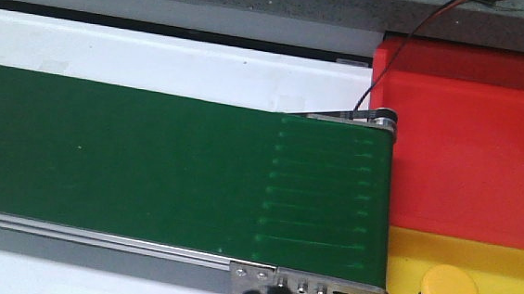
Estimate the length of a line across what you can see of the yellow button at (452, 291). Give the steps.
Real span ≈ 3.7 cm
Edges: (421, 291), (478, 291)
Apparent span = 478 - 421 = 57 px
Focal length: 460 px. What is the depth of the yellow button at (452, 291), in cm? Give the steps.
Depth = focal length · real span / apparent span = 460 · 3.7 / 57 = 29.9 cm
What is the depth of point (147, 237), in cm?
33.4
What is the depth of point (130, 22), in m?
0.575
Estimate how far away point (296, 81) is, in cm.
53.1
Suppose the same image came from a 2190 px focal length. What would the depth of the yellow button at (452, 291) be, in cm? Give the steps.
Depth = focal length · real span / apparent span = 2190 · 3.7 / 57 = 142.2 cm
